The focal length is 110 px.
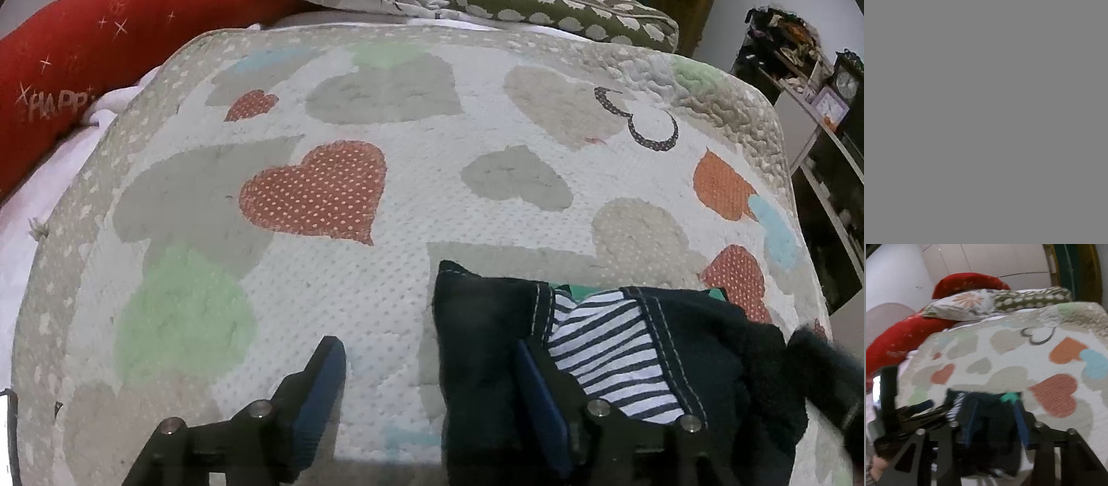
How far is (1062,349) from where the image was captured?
0.770 feet

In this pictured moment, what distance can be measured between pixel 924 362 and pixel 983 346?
0.266 m

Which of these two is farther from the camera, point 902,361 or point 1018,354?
point 902,361

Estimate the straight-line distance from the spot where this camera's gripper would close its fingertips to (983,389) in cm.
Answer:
11.1

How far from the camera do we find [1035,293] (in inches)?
18.22

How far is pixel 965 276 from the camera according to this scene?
1.839 ft

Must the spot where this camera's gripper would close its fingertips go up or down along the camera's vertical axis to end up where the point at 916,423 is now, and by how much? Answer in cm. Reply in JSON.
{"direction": "down", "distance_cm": 2.8}

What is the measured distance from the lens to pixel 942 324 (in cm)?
62.7

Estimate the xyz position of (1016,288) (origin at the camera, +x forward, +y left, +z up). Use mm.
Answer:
(1558, -459, 1299)

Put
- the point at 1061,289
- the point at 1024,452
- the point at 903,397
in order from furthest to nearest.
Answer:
the point at 1061,289, the point at 903,397, the point at 1024,452

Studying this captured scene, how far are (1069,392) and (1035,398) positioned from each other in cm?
6.8

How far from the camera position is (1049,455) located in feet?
0.137

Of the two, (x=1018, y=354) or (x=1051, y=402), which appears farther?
(x=1018, y=354)

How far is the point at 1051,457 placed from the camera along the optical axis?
1.59 inches

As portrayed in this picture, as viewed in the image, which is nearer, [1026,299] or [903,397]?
[903,397]

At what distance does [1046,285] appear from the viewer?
136.0cm

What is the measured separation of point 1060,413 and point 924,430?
0.614 ft

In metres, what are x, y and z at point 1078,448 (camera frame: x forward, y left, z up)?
(0.042, -0.061, -0.055)

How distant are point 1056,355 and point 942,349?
401 mm

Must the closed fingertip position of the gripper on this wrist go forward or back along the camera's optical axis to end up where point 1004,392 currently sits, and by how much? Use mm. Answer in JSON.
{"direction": "forward", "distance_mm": 88}

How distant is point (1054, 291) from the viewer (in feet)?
1.303

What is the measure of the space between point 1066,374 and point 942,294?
755 millimetres

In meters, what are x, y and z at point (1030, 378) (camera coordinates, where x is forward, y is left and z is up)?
(0.216, -0.087, -0.026)

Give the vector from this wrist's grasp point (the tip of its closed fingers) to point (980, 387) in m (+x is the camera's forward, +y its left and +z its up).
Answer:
(0.116, 0.025, -0.004)

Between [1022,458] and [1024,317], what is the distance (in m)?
0.472

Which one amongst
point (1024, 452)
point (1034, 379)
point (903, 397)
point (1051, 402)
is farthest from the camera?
point (903, 397)

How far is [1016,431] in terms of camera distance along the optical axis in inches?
5.60
